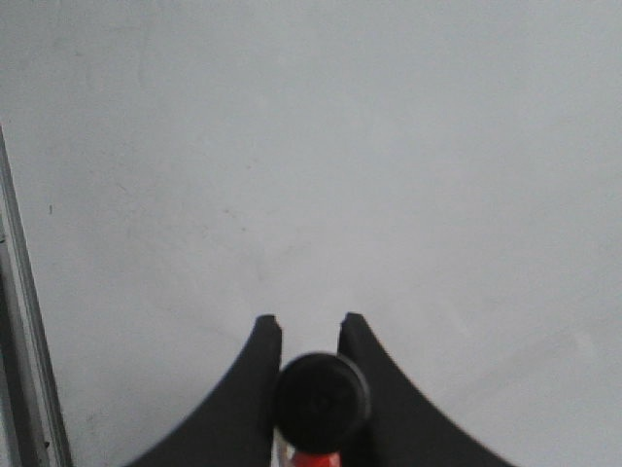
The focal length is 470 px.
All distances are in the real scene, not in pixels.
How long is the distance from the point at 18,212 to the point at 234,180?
12.6 centimetres

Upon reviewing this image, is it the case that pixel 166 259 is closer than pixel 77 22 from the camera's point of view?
Yes

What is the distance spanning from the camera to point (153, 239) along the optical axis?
0.24 m

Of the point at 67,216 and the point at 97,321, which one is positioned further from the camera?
the point at 67,216

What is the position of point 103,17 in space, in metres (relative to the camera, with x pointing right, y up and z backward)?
(-0.135, 0.131, -0.307)

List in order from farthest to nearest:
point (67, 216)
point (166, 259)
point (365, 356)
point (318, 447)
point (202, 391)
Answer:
1. point (67, 216)
2. point (166, 259)
3. point (202, 391)
4. point (365, 356)
5. point (318, 447)

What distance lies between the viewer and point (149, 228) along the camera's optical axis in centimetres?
24.8

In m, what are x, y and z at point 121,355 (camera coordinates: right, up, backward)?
(-0.092, -0.063, -0.230)

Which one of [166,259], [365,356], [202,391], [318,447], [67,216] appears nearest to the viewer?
[318,447]

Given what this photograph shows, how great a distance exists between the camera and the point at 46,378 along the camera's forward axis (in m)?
0.23

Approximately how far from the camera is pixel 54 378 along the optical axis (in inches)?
9.14

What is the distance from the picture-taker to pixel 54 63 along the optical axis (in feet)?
0.99

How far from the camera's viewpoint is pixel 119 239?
25.0 cm

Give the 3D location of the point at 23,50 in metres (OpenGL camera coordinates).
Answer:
(-0.188, 0.112, -0.310)

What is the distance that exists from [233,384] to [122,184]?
20.6 cm

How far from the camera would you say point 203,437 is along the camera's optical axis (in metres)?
0.07

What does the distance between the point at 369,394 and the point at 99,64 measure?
0.941 feet

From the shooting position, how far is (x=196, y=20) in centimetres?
29.2

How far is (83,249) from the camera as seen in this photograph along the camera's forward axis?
0.25 meters

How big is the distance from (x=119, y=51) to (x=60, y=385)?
19.5 cm

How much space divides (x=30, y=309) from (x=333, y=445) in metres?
0.23

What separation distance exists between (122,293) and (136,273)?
0.037 ft

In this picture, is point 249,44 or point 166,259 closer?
point 166,259
